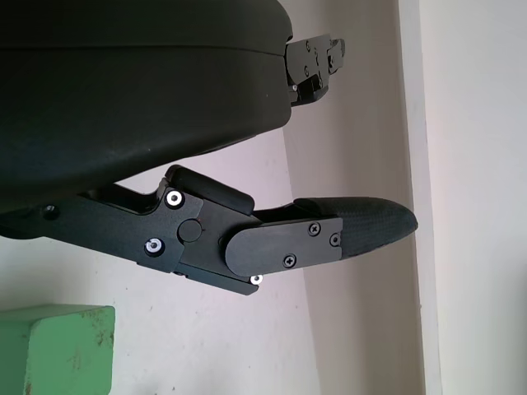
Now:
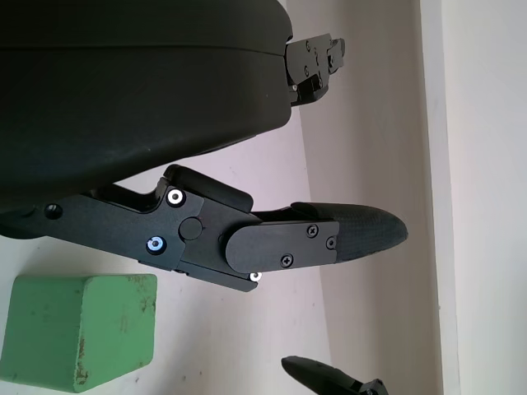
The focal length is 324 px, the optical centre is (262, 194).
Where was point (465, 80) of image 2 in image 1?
[444, 86]
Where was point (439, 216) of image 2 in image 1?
[418, 220]
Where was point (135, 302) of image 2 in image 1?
[90, 337]
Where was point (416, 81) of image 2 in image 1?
[395, 87]
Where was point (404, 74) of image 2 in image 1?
[384, 79]
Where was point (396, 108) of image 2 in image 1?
[376, 113]
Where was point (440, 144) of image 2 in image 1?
[420, 149]
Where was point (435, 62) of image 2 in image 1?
[414, 67]
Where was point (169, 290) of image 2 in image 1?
[138, 309]
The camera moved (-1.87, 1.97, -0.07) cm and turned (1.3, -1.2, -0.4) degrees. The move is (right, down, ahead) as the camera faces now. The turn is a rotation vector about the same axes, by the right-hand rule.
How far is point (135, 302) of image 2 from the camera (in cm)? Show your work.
Same point in image 1: (90, 337)
Lens distortion: small
Corrected for the turn = (90, 337) rotated by (-1.3, 1.2, 0.4) degrees = (96, 343)
Shift in y = 343 - 302 = 41 px
Pixels from centre = 343 - 194 = 149 px
Depth = (focal length * move down - pixels from centre * move ahead) / shift = (324 * 1.97 - 149 * (-0.07)) / 41 = (638.28 - (-10.43)) / 41 = 648.71 / 41 = 15.8 cm
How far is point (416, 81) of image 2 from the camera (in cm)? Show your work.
Same point in image 1: (395, 87)
Lens distortion: small
Corrected for the turn = (395, 87) rotated by (-1.3, 1.2, 0.4) degrees = (403, 95)
Shift in y = 95 - 81 = 14 px
Pixels from centre = 95 - 194 = -99 px
Depth = (focal length * move down - pixels from centre * move ahead) / shift = (324 * 1.97 - (-99) * (-0.07)) / 14 = (638.28 - 6.93) / 14 = 631.35 / 14 = 45.1 cm
